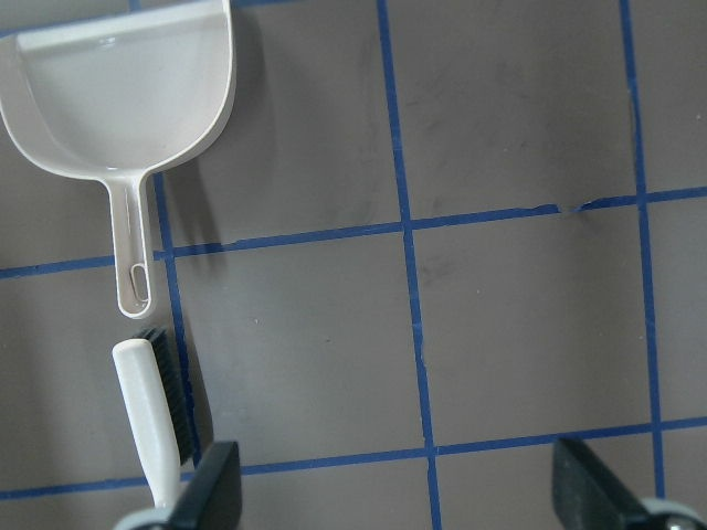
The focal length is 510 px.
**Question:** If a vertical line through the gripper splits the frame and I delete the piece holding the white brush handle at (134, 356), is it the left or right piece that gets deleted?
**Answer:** Left.

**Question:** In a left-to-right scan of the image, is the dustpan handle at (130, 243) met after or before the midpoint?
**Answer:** Before.

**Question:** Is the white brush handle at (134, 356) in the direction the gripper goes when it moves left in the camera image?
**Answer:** Yes.

